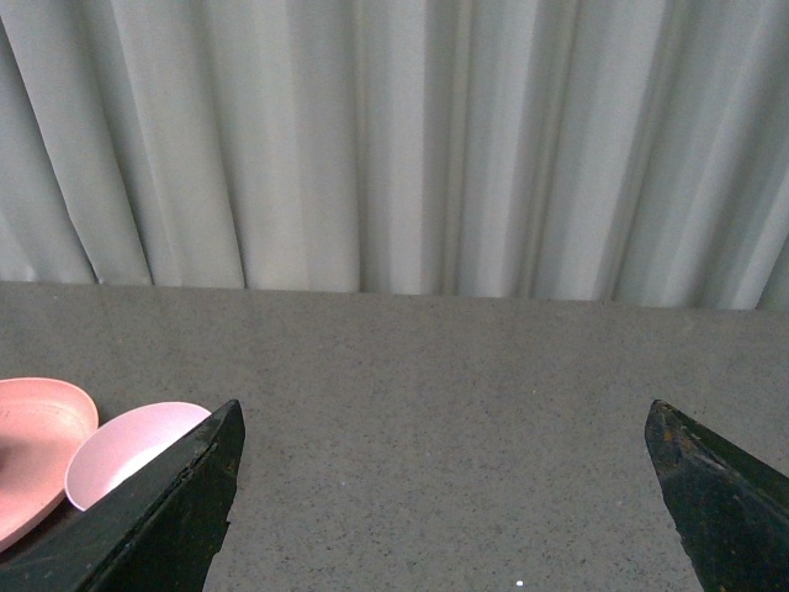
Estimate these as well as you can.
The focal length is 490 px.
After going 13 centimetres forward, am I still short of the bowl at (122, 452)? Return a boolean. True
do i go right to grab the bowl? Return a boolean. False
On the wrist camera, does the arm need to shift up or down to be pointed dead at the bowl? Down.
